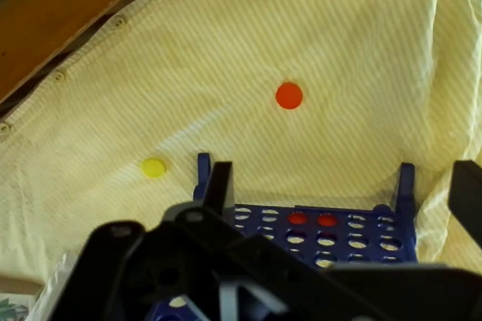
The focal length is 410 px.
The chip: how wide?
The breadth of the chip is about 3.2 cm.

